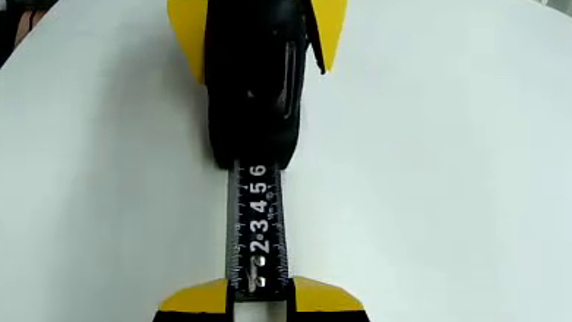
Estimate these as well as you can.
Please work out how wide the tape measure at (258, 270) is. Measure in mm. 24 mm.
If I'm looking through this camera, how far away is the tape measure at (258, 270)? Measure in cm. 11.8 cm.
